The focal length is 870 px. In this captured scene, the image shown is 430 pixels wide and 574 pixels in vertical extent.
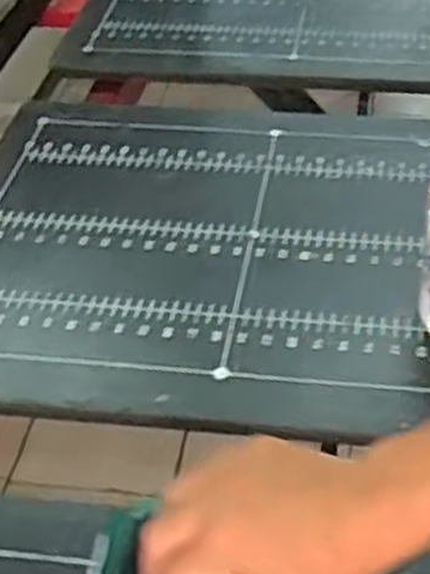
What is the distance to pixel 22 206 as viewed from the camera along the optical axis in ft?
2.84

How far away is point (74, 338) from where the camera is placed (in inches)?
28.38

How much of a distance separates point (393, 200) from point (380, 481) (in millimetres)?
459

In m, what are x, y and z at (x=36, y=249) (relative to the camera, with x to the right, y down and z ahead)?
(-0.162, -0.035, 0.811)

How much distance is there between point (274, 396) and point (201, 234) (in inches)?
7.75

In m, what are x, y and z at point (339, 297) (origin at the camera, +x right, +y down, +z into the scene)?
(0.109, 0.009, 0.756)

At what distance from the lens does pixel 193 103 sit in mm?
972

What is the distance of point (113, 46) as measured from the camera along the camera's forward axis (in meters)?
1.08

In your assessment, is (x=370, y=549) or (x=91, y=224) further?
(x=91, y=224)

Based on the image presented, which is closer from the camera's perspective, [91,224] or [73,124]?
[91,224]

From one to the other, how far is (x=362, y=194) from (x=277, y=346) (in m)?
0.23

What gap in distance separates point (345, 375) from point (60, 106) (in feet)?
1.63

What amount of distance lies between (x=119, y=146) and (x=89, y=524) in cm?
44.2

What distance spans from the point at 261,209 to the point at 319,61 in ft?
0.83

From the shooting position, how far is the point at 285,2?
1.15 metres

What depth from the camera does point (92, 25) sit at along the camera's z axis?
3.637 feet

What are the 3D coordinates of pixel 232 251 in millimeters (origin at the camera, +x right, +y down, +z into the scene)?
(16, -33, 779)

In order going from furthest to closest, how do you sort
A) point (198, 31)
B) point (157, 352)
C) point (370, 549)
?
point (198, 31)
point (157, 352)
point (370, 549)

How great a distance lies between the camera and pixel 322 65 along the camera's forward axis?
101.8 centimetres

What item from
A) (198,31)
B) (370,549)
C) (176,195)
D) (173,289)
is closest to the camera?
(370,549)

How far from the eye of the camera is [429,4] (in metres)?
1.08

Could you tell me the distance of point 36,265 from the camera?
798mm

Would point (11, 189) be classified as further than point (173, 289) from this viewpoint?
Yes
